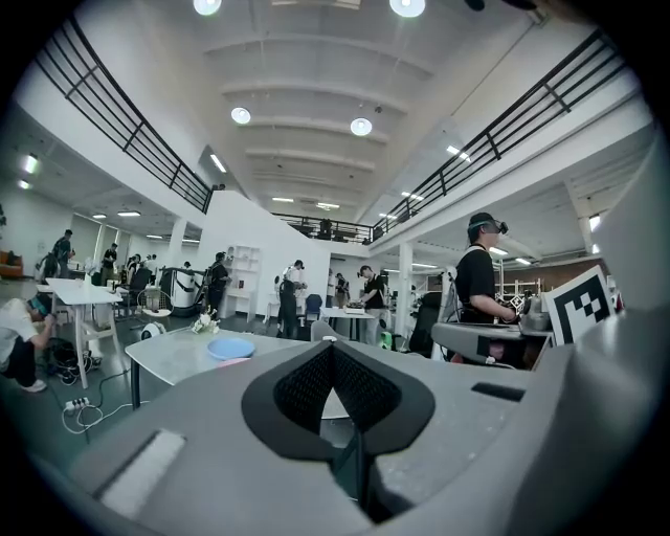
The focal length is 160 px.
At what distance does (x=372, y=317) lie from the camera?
2081mm

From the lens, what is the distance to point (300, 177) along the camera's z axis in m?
6.588

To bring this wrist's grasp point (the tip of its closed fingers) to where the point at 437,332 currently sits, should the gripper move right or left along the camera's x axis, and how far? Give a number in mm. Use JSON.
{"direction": "right", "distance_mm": 114}

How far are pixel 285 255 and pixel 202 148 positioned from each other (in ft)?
13.282

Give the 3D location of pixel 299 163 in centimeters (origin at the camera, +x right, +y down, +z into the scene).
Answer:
(-128.7, -413.4, 586.8)

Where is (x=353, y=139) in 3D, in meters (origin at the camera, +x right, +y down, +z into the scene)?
(0.791, -4.393, 4.746)

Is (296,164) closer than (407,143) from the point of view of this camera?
No

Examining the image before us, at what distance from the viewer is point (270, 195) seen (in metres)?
7.907

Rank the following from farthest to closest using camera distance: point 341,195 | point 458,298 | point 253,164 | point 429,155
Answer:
point 341,195
point 253,164
point 429,155
point 458,298

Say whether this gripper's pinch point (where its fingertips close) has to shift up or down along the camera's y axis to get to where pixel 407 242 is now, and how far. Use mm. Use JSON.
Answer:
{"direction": "up", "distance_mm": 573}

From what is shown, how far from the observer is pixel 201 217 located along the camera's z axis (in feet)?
12.263

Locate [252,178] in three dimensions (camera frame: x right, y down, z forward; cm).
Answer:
(-362.1, -394.2, 638.8)

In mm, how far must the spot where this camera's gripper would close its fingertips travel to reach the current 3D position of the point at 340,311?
2309

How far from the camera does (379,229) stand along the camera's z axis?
619.7cm

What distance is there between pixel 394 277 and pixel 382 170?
493.6 cm

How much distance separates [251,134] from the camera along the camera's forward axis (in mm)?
4432

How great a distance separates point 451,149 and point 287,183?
6879 mm

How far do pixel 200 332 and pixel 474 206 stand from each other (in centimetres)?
340.8

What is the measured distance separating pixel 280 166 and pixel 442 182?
19.669 feet

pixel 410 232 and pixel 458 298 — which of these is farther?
pixel 410 232

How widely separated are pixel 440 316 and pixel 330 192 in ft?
25.937

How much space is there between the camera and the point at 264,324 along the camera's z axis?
3.442 m

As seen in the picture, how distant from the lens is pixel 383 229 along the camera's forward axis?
6119 mm

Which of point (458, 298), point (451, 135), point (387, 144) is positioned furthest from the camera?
point (387, 144)

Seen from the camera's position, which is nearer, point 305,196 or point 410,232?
point 410,232

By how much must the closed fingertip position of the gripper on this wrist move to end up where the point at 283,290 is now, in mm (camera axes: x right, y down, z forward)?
(-596, 281, 1773)

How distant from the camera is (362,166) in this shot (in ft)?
18.989
